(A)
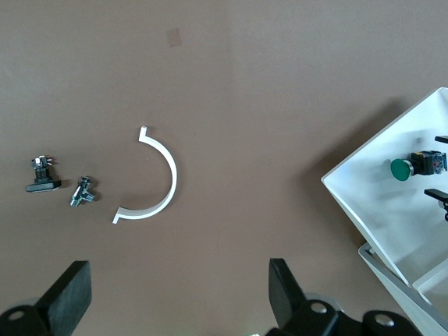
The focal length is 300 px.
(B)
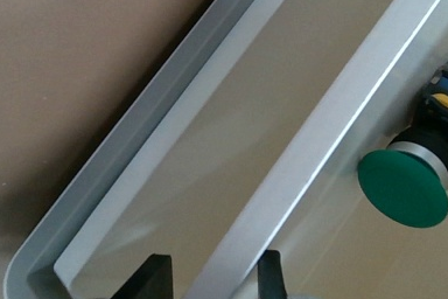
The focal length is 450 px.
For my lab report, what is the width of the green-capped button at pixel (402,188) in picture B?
around 3.9 cm
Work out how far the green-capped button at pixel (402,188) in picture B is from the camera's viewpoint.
around 18.3 cm
